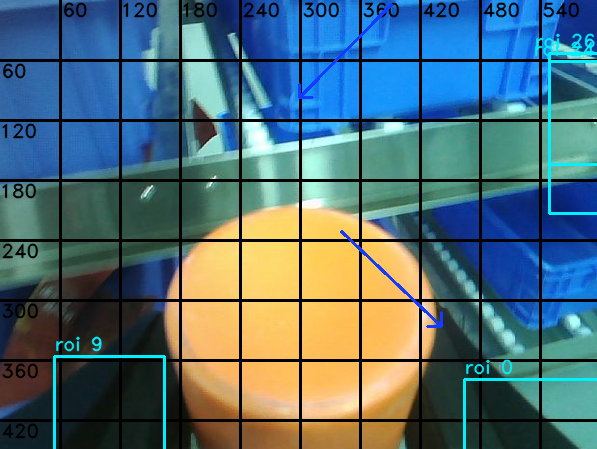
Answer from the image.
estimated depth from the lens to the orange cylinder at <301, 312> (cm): 8.0
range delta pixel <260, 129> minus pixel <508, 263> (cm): -36.0
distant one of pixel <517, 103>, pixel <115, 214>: pixel <517, 103>
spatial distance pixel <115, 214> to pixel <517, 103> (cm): 47.6
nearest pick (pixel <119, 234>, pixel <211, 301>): pixel <211, 301>
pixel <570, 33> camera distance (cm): 76.5
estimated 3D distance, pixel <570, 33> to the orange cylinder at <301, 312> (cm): 87.3
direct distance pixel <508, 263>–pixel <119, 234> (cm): 74.5
